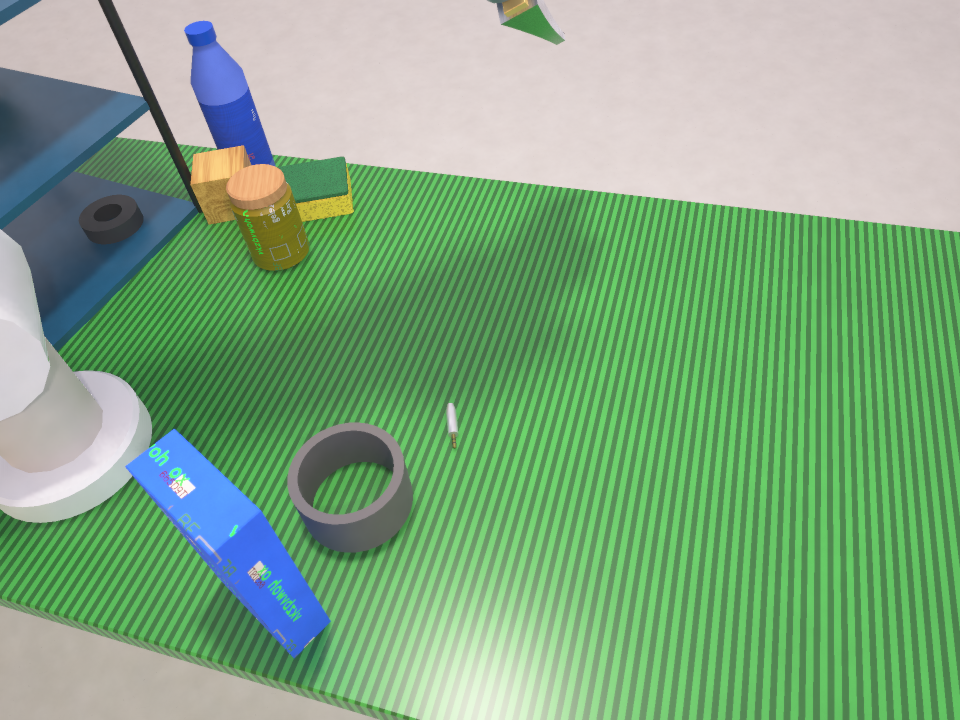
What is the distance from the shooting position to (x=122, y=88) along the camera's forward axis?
8.608 feet

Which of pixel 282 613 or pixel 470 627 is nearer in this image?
pixel 282 613

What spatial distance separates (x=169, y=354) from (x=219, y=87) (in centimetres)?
30.2

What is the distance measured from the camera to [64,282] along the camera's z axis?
0.812m

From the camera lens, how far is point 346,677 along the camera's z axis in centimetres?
53.0

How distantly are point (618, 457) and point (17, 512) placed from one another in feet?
1.642

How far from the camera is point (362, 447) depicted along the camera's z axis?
626 mm

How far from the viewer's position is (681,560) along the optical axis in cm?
56.5

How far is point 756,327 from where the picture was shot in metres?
0.706

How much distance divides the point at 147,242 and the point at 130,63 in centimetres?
19.4

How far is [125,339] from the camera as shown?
762mm

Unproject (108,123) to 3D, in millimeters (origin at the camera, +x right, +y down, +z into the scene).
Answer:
(-375, -239, 752)

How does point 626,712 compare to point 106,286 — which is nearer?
point 626,712

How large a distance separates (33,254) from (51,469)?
34.4cm

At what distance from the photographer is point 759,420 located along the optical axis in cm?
64.0

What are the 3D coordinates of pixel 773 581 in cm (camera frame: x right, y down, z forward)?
(21.7, 16.3, 55.0)

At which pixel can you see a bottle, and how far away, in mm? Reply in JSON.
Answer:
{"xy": [225, 96], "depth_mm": 824}

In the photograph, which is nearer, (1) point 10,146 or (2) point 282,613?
(2) point 282,613
